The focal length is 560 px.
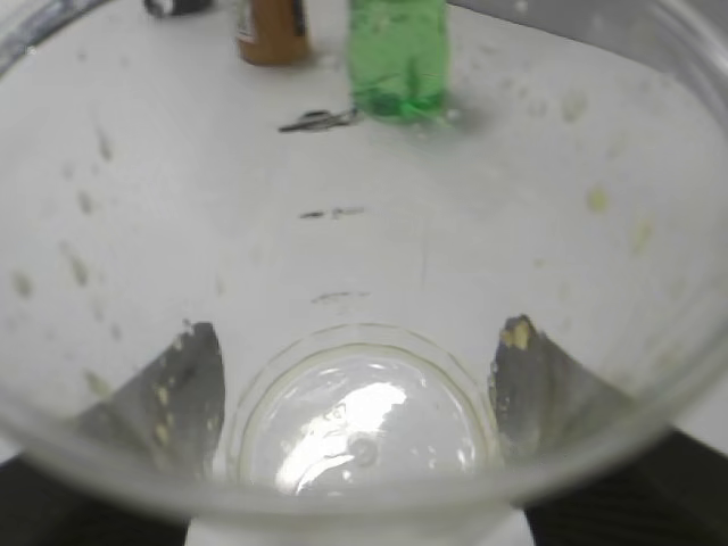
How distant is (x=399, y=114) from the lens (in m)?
0.321

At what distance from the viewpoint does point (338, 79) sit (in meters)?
0.358

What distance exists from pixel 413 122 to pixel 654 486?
27.3cm

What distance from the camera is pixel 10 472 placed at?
67 millimetres

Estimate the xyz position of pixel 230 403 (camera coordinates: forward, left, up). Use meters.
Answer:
(0.183, 0.045, -0.049)

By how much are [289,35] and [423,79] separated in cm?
11.2

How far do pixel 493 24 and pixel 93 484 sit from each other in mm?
414

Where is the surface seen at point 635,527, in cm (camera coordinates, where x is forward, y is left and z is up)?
(6.8, -3.3, -3.3)

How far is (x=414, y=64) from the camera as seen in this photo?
309 mm

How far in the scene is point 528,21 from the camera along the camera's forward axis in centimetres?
40.9

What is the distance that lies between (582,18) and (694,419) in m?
0.305

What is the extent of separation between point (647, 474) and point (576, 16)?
0.393m

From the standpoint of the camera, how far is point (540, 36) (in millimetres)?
390

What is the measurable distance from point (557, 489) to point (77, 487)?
72mm

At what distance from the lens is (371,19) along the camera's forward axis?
293 millimetres

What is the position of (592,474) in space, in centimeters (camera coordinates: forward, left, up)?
(8.1, -3.2, -3.2)

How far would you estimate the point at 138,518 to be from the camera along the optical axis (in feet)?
0.246

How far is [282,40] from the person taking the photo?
0.371 metres
